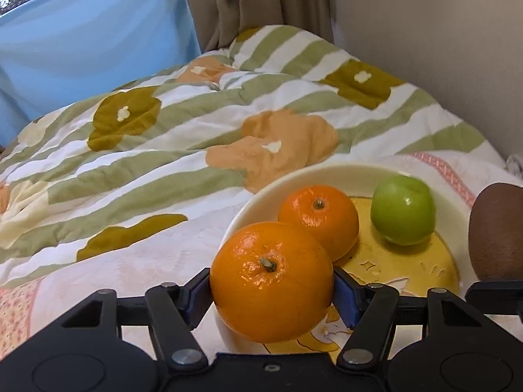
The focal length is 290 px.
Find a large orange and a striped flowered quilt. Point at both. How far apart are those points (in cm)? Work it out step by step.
Large orange: pixel (272, 275), depth ≈ 12.4 cm
Striped flowered quilt: pixel (181, 144), depth ≈ 65.3 cm
Offset in the image plane ≈ 28.2 cm
Depth offset = 65.3 - 12.4 = 52.9 cm
Straight-line distance = √(offset in the image plane² + depth offset²) = √(28.2² + 52.9²) = 59.9 cm
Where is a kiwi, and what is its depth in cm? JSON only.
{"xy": [507, 228], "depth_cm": 10.3}
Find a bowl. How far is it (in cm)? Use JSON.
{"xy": [356, 179], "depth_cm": 24.4}
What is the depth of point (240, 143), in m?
0.64
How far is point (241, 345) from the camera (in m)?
0.16
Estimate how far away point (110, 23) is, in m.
0.93
